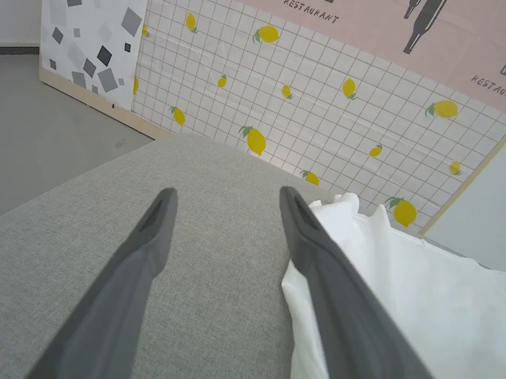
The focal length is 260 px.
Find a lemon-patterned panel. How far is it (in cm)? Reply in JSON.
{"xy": [334, 101], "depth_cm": 88.7}
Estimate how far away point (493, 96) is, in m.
0.72
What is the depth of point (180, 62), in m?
1.03
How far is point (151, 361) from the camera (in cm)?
18.4
